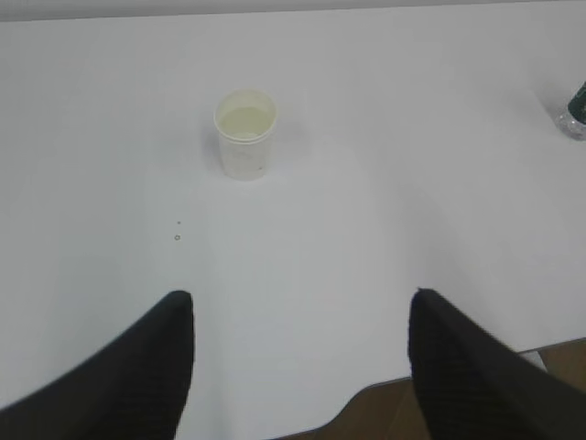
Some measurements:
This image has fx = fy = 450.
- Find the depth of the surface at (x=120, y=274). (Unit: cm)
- Somewhere near 45.7cm.
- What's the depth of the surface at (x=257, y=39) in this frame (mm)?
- Roughly 679mm from the viewpoint.
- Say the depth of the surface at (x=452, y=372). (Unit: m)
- Looks like 0.091m.
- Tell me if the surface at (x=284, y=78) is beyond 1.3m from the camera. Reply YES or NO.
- NO
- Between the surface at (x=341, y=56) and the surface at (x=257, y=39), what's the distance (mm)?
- Somewhere around 128mm.
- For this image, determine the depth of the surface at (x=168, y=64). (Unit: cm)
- Roughly 63.2cm.
